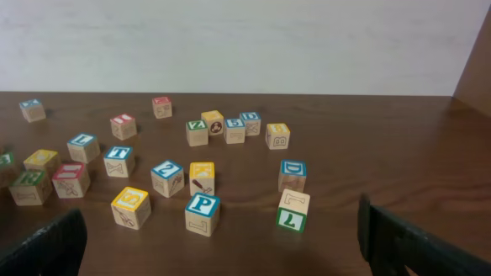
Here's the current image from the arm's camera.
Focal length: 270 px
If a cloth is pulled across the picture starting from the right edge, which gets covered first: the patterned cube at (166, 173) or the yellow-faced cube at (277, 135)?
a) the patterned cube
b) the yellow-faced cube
b)
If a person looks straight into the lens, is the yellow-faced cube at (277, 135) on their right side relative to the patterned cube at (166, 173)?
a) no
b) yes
a)
